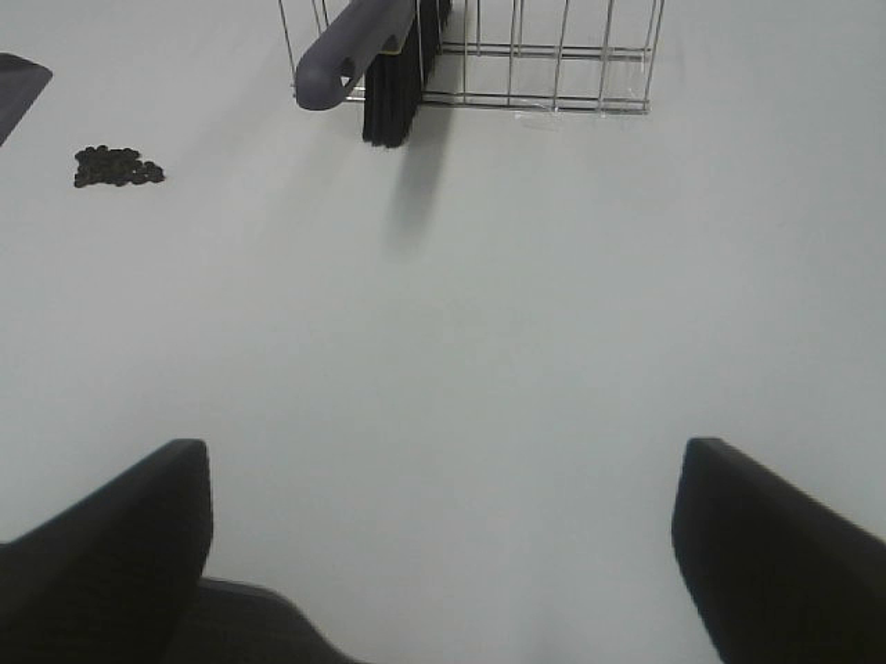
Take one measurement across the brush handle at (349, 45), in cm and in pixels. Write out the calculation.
Real size ≈ 3.1 cm
Edges: (330, 26), (369, 65)
Size in pixels = sqrt((369 - 330)^2 + (65 - 26)^2) = 55 px
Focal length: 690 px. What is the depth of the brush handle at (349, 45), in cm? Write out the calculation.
Depth = focal length * real size / size in pixels = 690 * 3.1 / 55 = 38.9 cm
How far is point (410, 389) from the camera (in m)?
0.404
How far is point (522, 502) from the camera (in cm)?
35.9
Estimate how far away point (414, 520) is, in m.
0.356
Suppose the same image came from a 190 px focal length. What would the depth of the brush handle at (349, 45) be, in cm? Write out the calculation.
Depth = focal length * real size / size in pixels = 190 * 3.1 / 55 = 10.7 cm
